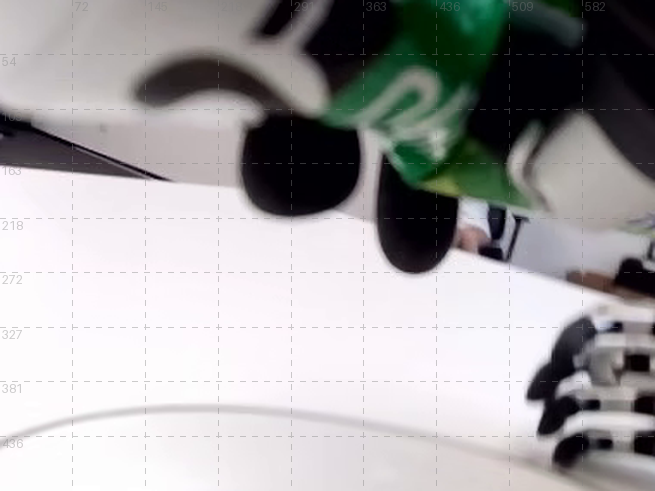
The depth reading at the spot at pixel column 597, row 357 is 24.5 centimeters.
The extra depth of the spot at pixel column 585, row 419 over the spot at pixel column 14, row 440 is 11.2 centimeters.
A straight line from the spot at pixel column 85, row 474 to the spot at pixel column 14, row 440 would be 1.9 centimeters long.
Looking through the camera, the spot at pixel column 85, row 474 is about 14.9 centimeters away.
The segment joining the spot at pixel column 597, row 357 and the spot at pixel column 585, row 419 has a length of 2.5 centimeters.
